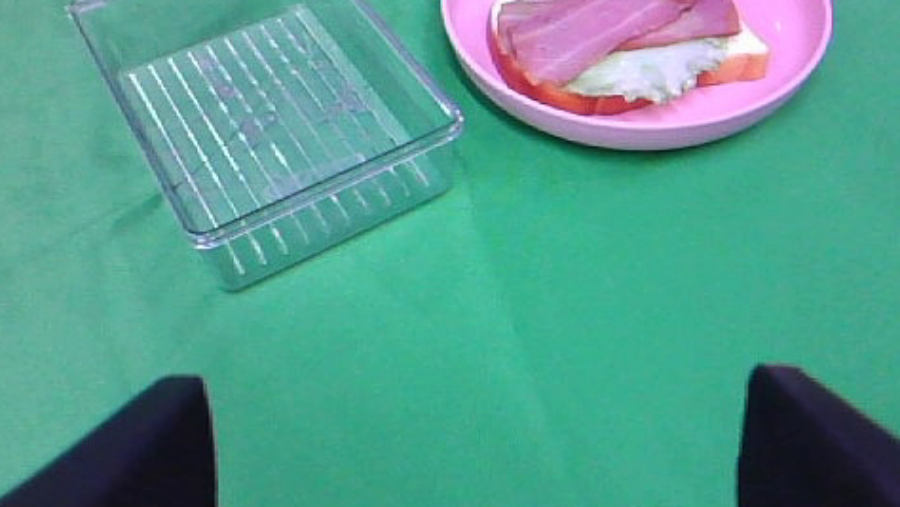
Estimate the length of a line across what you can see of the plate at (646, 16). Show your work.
Actual span ≈ 20.9 cm
Endpoints: (443, 16), (830, 16)
Span in the image = 830 - 443 = 387 px
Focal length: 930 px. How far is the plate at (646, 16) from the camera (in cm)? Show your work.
Depth = focal length · actual span / span in the image = 930 · 20.9 / 387 = 50.2 cm
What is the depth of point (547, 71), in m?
0.486
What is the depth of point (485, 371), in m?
0.403
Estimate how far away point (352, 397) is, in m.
0.396
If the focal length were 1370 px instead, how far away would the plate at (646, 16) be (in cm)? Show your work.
Depth = focal length · actual span / span in the image = 1370 · 20.9 / 387 = 74.0 cm
